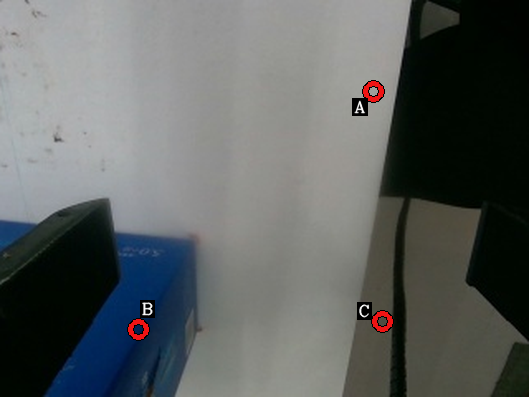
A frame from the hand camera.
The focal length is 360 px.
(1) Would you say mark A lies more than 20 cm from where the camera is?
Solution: Yep.
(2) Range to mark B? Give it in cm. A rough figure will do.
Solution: 20
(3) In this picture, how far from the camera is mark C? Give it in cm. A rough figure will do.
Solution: 110
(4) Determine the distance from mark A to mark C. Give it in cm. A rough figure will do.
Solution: 100
